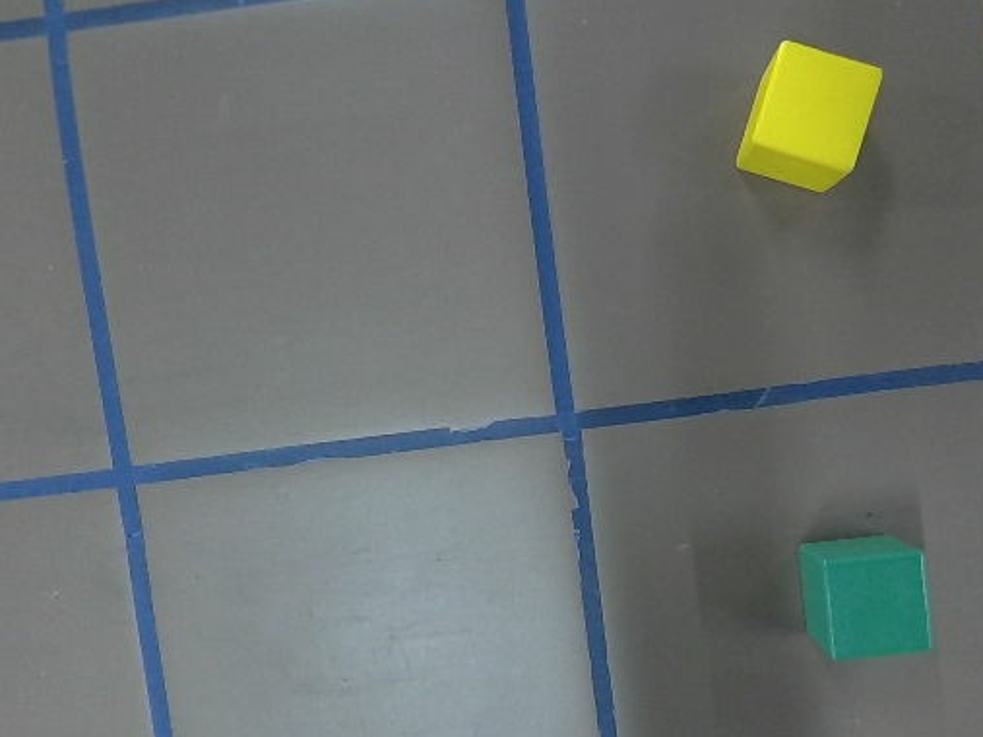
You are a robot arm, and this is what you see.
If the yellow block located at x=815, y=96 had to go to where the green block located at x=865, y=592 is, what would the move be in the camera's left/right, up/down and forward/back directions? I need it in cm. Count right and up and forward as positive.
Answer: [2.8, -23.2, 1.5]
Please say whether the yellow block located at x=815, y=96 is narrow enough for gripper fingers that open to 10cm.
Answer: Yes
